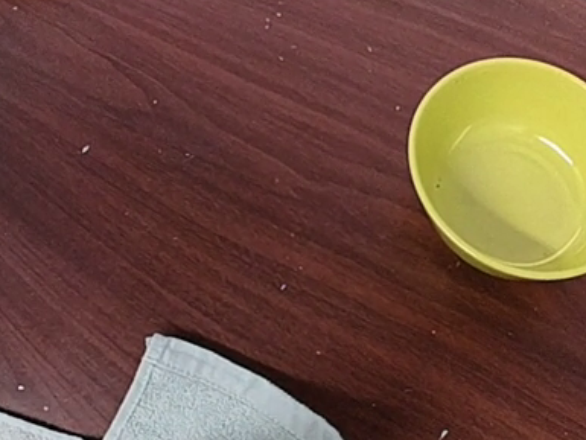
* **the surface at <387, 405> depth estimate:** 22.7 cm
* **depth excess of the surface at <41, 5> over the surface at <381, 113>:** 9.3 cm
* **the surface at <41, 428> range from camera:** 24.3 cm
* **the surface at <134, 369> z distance from camera:** 25.0 cm
